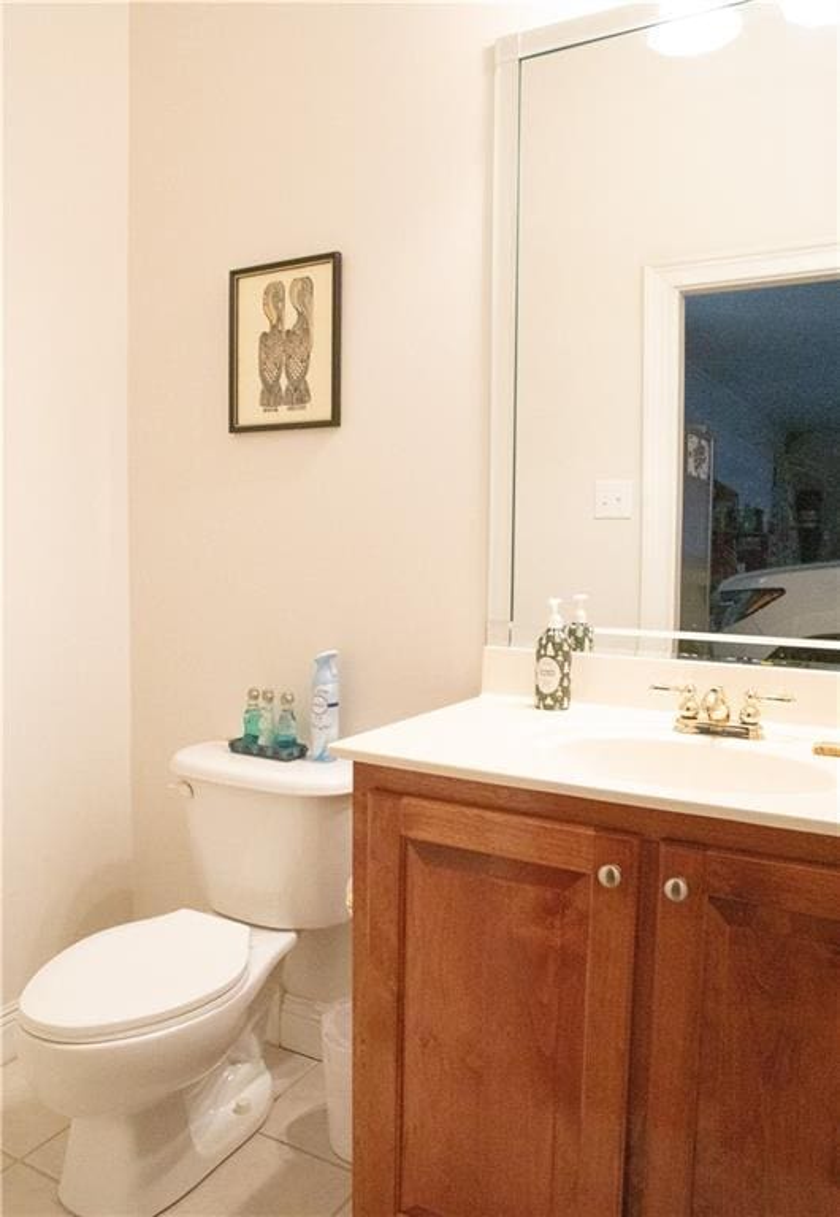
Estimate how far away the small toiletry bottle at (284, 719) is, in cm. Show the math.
Edges: (286, 691), (286, 747)
Physical size ≈ 12.1 cm
Size in pixels = 747 - 691 = 56 px
Focal length ≈ 860 px
Depth = focal length * physical size / size in pixels = 860 * 12.1 / 56 = 185.8 cm
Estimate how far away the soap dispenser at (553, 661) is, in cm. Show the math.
Edges: (556, 598), (551, 711)
Physical size ≈ 20.1 cm
Size in pixels = sqrt((556 - 551)^2 + (711 - 598)^2) = 113 px
Depth = focal length * physical size / size in pixels = 860 * 20.1 / 113 = 153.0 cm
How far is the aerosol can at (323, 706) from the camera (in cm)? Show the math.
Edges: (327, 651), (322, 761)
Physical size ≈ 22.7 cm
Size in pixels = sqrt((327 - 322)^2 + (761 - 651)^2) = 110 px
Depth = focal length * physical size / size in pixels = 860 * 22.7 / 110 = 177.5 cm
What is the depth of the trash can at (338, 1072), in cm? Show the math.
Edges: (339, 1000), (339, 1160)
Physical size ≈ 29.9 cm
Size in pixels = 1160 - 1000 = 160 px
Depth = focal length * physical size / size in pixels = 860 * 29.9 / 160 = 160.7 cm
